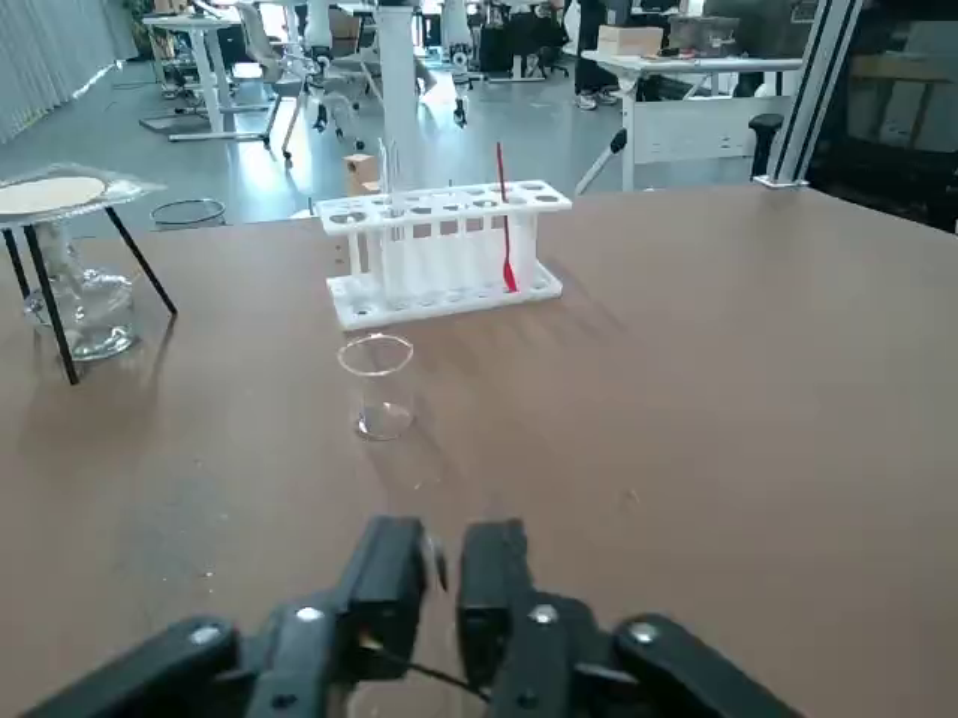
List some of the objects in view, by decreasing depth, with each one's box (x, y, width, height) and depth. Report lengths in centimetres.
office chair: [533, 3, 36, 75]; 635.0 cm
white desk: [142, 15, 126, 127]; 380.3 cm
white desk: [582, 51, 220, 140]; 256.8 cm
cardboard box: [597, 25, 66, 32]; 239.4 cm
cardboard box: [344, 154, 35, 42]; 236.6 cm
white test tube rack: [316, 181, 256, 150]; 52.0 cm
clear glass flask: [24, 221, 112, 141]; 45.5 cm
black tripod stand: [3, 206, 175, 178]; 39.8 cm
clear glass beaker: [338, 334, 75, 106]; 39.6 cm

